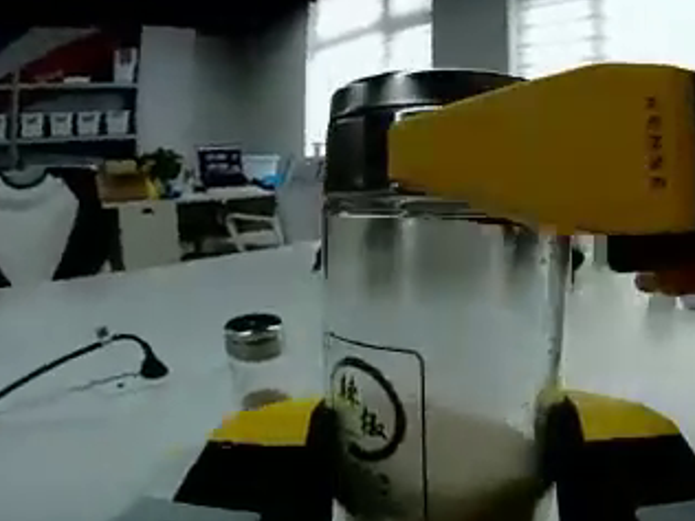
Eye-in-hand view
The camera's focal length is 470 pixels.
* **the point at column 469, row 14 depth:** 258.6 cm.
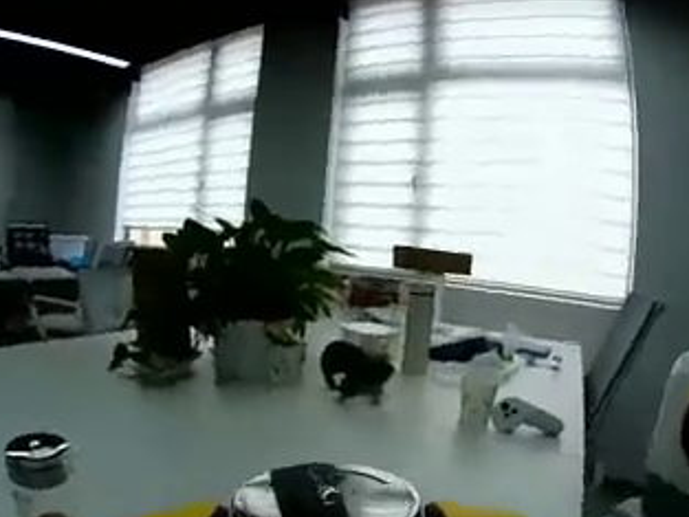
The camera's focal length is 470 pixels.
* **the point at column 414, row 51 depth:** 252.2 cm.
